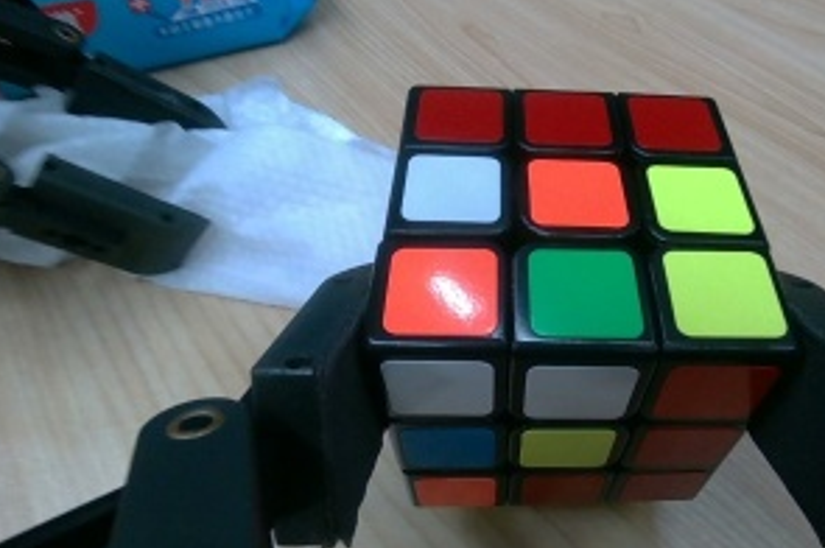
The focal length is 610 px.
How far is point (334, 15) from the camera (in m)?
0.267
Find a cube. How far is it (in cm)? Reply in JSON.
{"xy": [569, 269], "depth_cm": 7.3}
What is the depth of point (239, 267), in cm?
16.7
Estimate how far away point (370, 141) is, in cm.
21.2
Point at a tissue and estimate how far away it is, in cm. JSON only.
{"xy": [261, 191], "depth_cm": 16.4}
